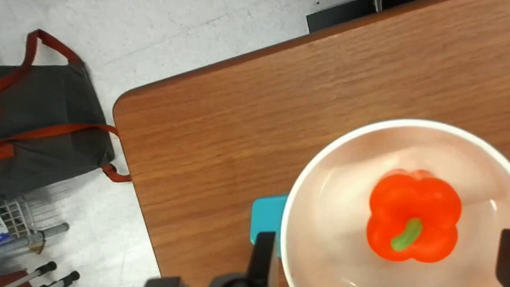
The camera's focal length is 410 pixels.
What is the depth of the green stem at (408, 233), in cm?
20.5
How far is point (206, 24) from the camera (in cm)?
100.5
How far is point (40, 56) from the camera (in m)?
1.103
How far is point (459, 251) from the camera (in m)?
0.240
